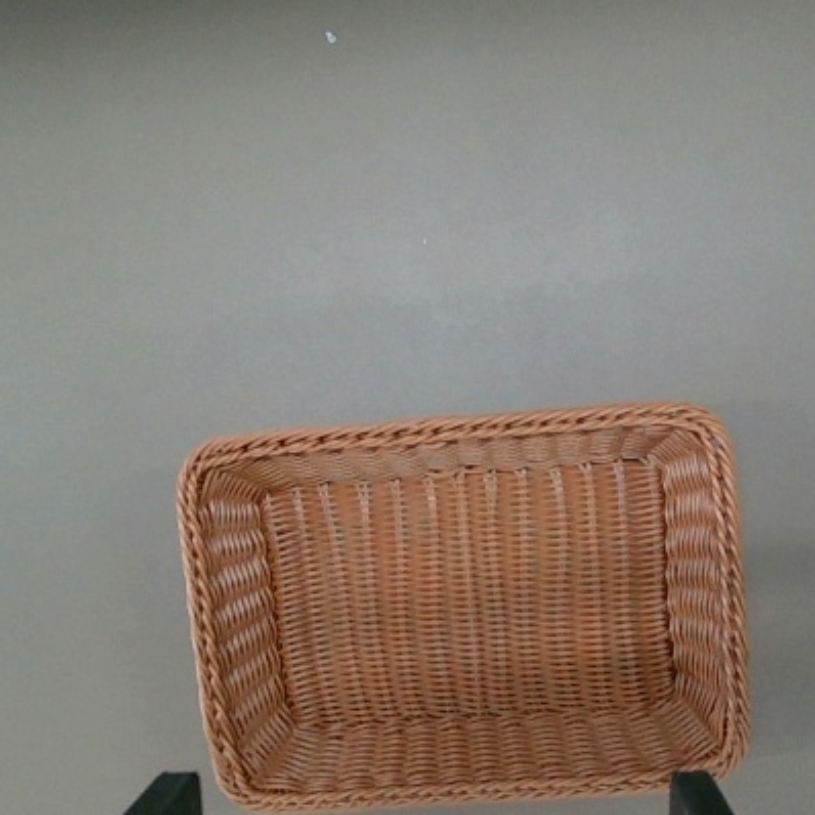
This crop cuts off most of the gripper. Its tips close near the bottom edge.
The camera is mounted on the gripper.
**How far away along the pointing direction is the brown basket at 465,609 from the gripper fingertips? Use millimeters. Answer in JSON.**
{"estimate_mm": 380}

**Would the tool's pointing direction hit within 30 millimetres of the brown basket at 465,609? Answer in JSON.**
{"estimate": false}

